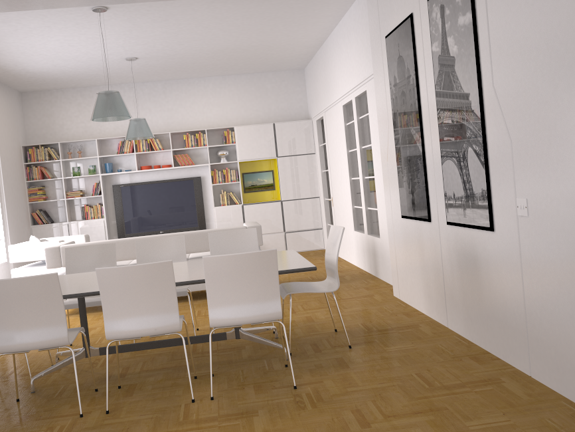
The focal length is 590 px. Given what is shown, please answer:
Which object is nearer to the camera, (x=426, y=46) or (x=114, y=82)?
(x=426, y=46)

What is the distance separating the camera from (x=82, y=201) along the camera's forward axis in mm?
10961

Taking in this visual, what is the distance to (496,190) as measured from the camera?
12.6ft

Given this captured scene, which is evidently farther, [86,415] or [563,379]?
[86,415]

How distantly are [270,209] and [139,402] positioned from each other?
7406mm

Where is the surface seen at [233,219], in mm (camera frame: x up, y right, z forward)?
(-68, -1017, 11023)

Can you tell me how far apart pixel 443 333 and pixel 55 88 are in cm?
879

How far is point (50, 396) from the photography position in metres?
4.13

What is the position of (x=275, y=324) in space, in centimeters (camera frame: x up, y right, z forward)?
(-104, -12, 563)

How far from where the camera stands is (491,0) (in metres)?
3.65

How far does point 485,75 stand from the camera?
151 inches

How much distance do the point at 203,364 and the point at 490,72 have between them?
294 cm

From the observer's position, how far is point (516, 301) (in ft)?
12.3

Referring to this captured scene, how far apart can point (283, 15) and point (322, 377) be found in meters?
5.19

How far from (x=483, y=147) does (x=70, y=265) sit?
12.5 feet

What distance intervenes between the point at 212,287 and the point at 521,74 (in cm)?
225

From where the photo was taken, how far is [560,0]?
2974 millimetres

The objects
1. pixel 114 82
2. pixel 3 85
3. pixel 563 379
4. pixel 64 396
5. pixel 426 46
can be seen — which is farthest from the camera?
pixel 114 82

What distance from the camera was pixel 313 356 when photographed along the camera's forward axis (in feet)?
14.8

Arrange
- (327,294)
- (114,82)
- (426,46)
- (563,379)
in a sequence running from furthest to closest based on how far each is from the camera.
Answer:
(114,82)
(327,294)
(426,46)
(563,379)

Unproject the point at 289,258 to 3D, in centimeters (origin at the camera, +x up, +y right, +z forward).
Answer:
(-35, 1, 476)

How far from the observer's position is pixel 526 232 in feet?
11.6

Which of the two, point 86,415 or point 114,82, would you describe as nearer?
point 86,415
